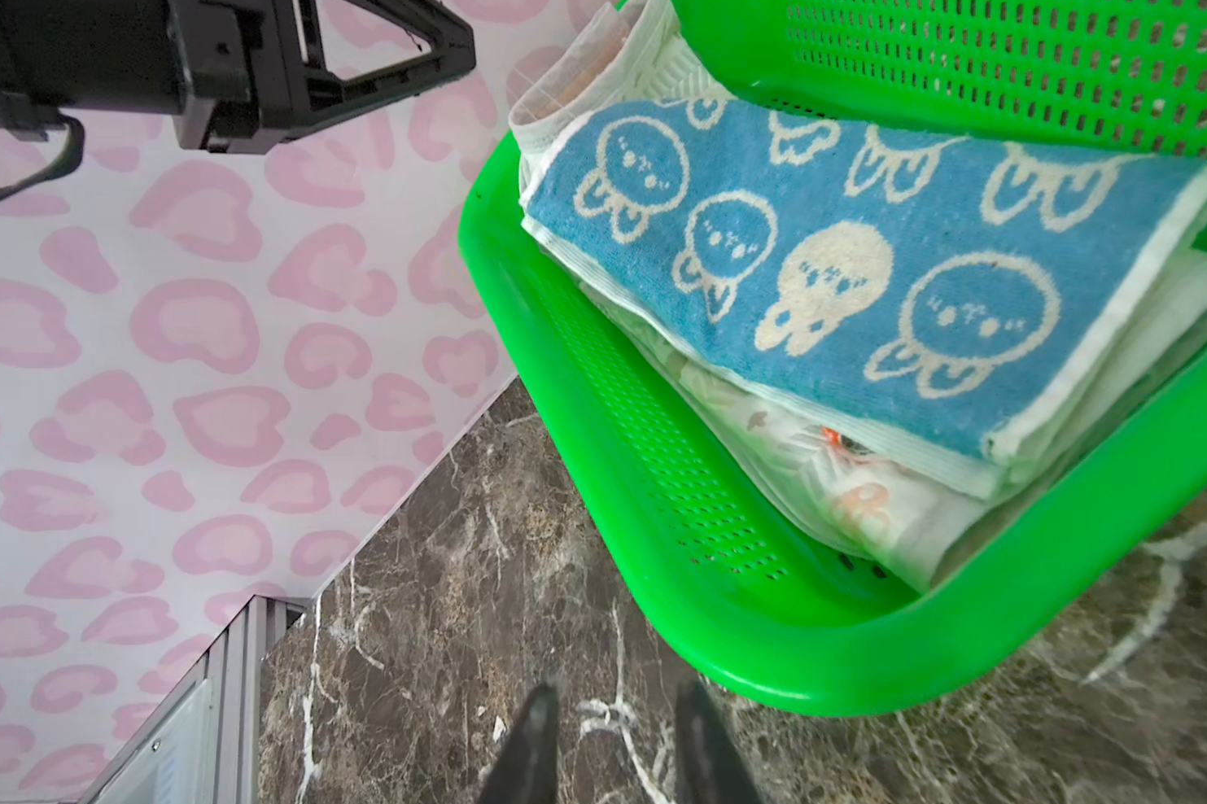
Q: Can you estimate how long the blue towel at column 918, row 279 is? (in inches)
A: Estimated 9.3 inches.
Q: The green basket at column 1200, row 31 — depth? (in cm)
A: Looks like 17.6 centimetres.
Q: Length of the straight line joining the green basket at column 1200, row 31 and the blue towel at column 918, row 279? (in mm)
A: Estimated: 104 millimetres.
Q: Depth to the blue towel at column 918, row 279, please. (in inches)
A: 8.5 inches, roughly.
